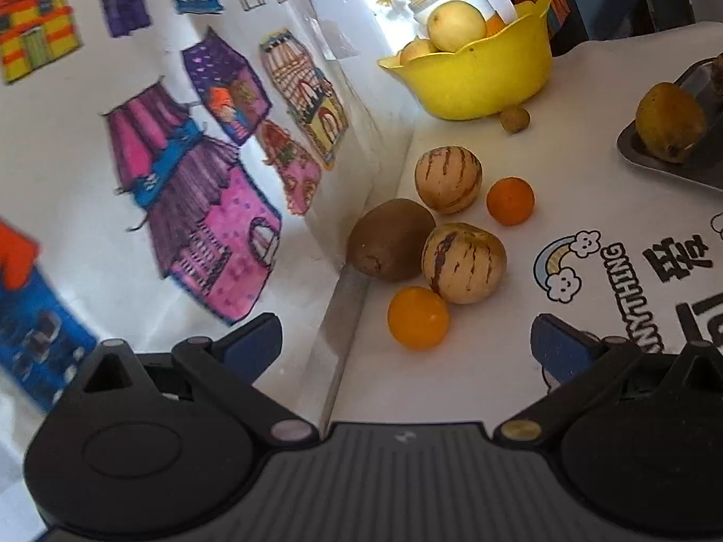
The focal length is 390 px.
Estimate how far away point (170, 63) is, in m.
0.153
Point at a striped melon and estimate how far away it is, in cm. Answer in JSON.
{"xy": [463, 263], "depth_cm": 20.0}
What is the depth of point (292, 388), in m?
0.166
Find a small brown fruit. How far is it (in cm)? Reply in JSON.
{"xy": [515, 119], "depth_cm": 36.4}
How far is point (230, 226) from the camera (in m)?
0.173
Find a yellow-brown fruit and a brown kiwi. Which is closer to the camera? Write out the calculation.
Yellow-brown fruit: pixel (669, 121), depth ≈ 20.0 cm
Brown kiwi: pixel (391, 240), depth ≈ 24.6 cm
Comparison: 20.0 < 24.6
Answer: yellow-brown fruit
